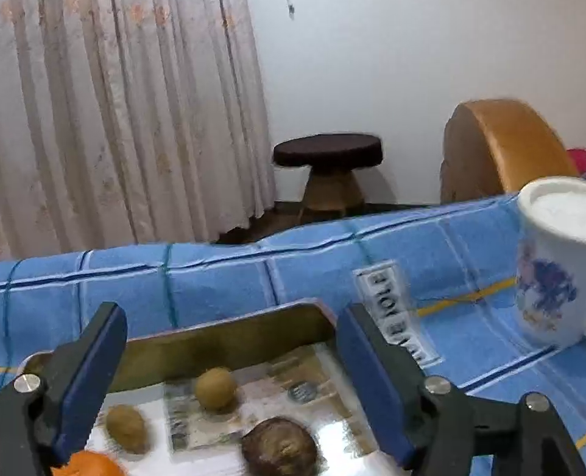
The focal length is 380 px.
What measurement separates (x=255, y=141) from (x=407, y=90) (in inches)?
40.42

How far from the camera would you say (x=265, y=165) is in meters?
2.443

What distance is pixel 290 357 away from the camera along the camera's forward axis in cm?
25.1

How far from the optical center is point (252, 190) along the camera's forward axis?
2.337 metres

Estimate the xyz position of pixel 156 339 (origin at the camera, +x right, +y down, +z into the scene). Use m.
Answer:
(-0.082, 0.064, 0.216)

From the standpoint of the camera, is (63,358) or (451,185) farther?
(451,185)

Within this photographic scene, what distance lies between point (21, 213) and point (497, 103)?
5.529 feet

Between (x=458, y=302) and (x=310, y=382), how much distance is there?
132mm

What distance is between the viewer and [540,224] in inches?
7.84

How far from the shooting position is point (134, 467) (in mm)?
167

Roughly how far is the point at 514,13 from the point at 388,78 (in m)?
0.976

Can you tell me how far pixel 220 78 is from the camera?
1908 mm

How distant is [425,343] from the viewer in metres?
0.253

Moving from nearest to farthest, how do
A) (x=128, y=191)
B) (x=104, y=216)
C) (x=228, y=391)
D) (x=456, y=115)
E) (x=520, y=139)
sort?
(x=228, y=391), (x=520, y=139), (x=104, y=216), (x=128, y=191), (x=456, y=115)

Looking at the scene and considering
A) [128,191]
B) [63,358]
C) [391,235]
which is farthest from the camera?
[128,191]

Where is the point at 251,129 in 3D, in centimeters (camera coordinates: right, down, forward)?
(-24.8, -67.7, 227.2)

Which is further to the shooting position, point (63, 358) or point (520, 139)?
point (520, 139)

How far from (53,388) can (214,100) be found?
2006mm

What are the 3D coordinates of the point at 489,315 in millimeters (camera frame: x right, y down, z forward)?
(159, 63, 267)

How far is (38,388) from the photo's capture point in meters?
0.063

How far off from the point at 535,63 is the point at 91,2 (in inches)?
94.74

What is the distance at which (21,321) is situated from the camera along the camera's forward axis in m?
0.247

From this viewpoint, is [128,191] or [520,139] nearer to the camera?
[520,139]
